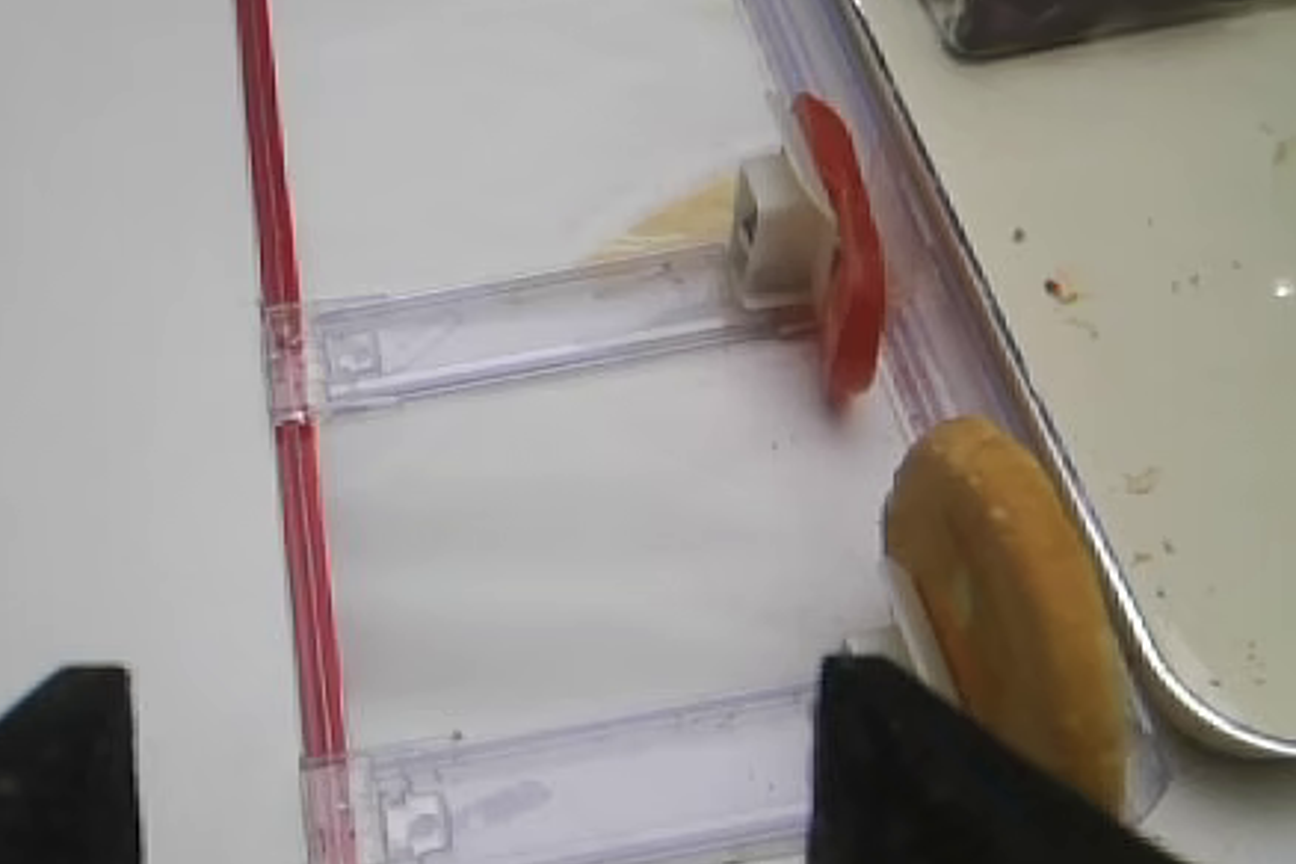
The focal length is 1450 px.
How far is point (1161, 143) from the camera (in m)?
0.409
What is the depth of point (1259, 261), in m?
0.384
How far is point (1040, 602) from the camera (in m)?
0.248
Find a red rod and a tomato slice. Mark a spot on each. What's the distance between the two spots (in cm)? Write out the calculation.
Red rod: at (306, 554), depth ~ 36.2 cm
Tomato slice: at (853, 303), depth ~ 34.3 cm
Gap in the image plane ~ 14.5 cm
Depth gap = 36.2 - 34.3 = 1.9 cm
Distance = sqrt(gap in the image plane**2 + depth gap**2) = sqrt(14.5**2 + 1.9**2) = 14.6 cm
